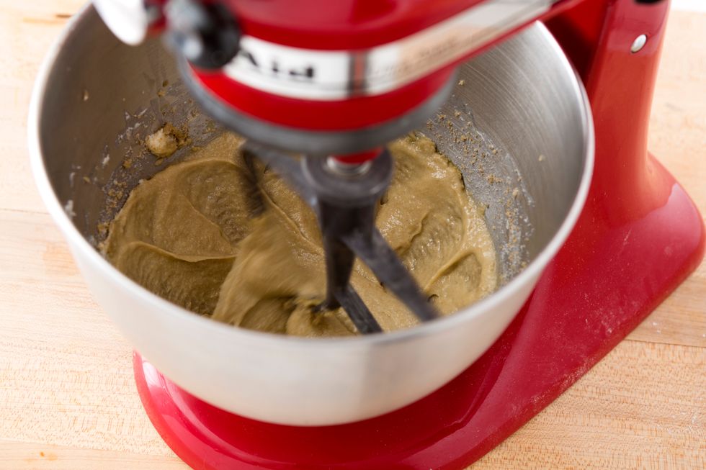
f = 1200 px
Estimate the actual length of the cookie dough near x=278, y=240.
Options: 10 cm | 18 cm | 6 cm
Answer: 18 cm
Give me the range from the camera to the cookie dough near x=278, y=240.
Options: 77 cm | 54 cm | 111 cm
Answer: 54 cm
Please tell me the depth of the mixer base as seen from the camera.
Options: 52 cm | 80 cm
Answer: 52 cm
